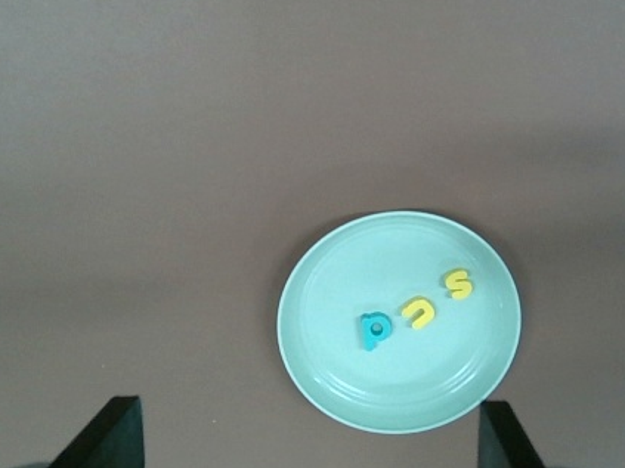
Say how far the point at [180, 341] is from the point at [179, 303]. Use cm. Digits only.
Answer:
3.6
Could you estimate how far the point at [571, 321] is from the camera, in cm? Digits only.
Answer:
48.2
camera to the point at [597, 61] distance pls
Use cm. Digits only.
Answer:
41.6
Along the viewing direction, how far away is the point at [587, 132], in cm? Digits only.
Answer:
43.2
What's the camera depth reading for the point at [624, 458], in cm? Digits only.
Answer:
52.1
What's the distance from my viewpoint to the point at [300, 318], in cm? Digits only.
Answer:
48.1
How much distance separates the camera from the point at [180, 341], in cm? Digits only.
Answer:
50.5
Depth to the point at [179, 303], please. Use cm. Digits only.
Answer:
49.4
